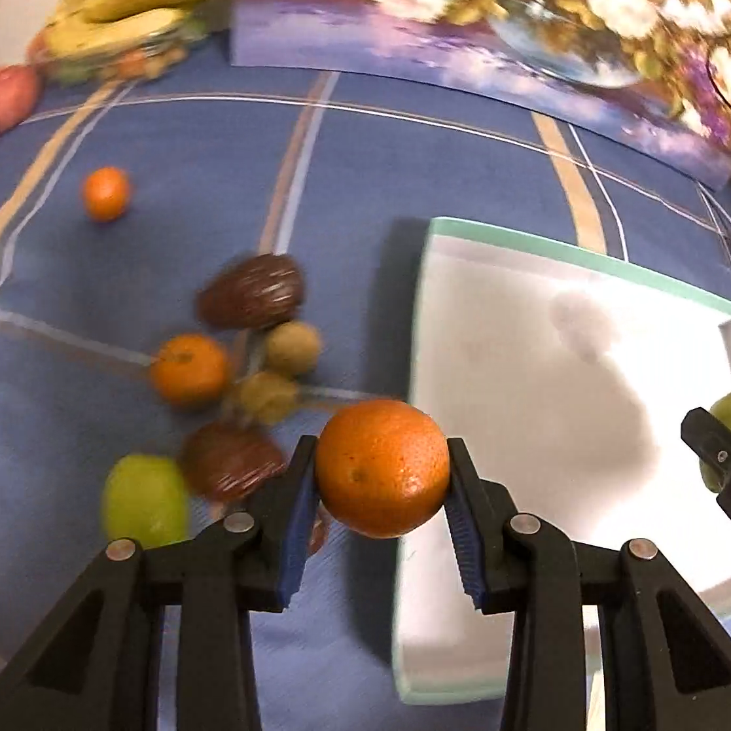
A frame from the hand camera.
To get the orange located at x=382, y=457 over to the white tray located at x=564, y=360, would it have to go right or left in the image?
right
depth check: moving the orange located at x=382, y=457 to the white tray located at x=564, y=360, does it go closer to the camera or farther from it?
farther
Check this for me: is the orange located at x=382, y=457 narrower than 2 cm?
no
